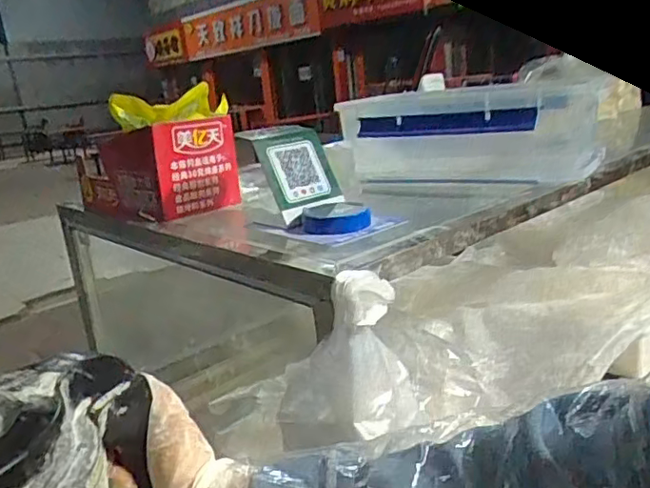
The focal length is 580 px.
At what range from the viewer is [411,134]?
2.567 feet

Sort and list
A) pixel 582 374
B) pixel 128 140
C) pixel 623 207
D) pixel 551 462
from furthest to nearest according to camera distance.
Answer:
1. pixel 623 207
2. pixel 582 374
3. pixel 128 140
4. pixel 551 462

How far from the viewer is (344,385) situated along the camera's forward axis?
0.492 meters

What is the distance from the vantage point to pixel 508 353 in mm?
1087

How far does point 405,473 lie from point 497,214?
1.232ft

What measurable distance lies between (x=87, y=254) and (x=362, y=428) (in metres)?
0.768

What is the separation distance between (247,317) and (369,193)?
0.554m

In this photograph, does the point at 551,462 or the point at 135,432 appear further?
the point at 135,432

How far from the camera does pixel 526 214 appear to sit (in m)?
0.688

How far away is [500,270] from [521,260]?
0.266 feet

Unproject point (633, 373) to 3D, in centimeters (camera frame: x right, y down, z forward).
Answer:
(54.4, 22.7, 102.2)

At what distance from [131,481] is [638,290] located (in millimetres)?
1028

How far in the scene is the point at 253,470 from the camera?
376 mm

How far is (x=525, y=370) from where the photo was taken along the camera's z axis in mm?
1050

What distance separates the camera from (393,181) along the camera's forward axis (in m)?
0.847

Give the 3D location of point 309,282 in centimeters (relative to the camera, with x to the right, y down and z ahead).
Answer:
(-1.4, 3.5, 52.1)

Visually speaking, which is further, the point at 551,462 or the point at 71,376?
the point at 71,376

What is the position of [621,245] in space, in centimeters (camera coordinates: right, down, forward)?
(59.4, 0.3, 115.9)

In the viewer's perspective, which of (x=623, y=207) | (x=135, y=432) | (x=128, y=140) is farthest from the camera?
(x=623, y=207)

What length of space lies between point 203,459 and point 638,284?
1.003m

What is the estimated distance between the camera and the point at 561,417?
0.314m

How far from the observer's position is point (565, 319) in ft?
3.583

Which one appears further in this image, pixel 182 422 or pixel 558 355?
pixel 558 355
